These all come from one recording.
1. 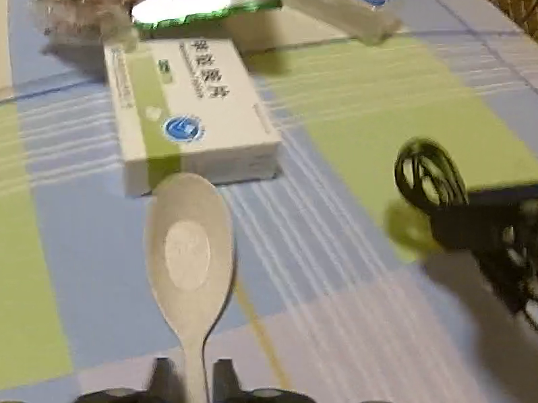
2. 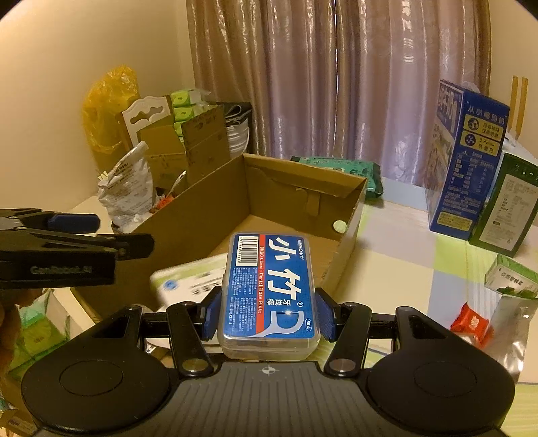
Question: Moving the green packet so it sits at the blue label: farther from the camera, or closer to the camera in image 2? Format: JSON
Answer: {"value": "closer"}

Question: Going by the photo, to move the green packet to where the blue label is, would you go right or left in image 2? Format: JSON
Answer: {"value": "left"}

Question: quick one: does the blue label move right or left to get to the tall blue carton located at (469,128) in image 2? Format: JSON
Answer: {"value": "right"}

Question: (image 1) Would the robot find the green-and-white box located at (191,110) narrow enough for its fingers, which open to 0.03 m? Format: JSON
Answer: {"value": false}

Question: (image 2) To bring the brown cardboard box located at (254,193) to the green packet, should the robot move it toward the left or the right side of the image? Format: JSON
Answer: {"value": "right"}

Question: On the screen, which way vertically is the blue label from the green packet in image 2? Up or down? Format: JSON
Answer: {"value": "down"}

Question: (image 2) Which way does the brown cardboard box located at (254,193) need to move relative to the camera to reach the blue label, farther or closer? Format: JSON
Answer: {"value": "closer"}

